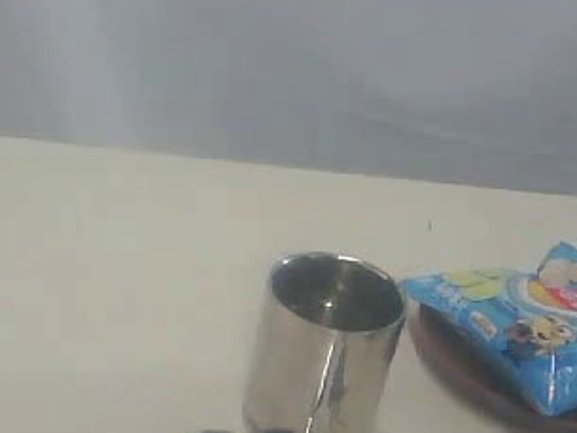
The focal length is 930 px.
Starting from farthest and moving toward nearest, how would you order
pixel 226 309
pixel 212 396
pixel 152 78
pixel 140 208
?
pixel 152 78 > pixel 140 208 > pixel 226 309 > pixel 212 396

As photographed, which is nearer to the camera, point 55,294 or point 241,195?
point 55,294

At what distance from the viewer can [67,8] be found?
1.020 meters

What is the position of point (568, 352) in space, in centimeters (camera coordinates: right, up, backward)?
(14.6, -7.2, -49.2)

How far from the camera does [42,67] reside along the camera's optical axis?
1048 mm

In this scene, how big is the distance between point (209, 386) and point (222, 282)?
10.7 cm

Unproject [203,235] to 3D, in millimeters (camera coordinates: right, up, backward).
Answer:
(-59, -13, -638)

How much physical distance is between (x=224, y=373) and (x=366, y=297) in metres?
0.096

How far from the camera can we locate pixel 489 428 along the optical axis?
0.505 m

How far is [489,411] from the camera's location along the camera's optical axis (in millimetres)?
516

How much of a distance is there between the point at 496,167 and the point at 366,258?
0.600m

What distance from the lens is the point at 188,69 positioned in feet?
3.535

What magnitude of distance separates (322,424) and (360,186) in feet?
1.093

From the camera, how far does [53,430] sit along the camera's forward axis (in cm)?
44.5

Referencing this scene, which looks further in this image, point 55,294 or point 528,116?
point 528,116

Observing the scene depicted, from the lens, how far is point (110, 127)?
43.22 inches

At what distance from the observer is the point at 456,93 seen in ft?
3.743
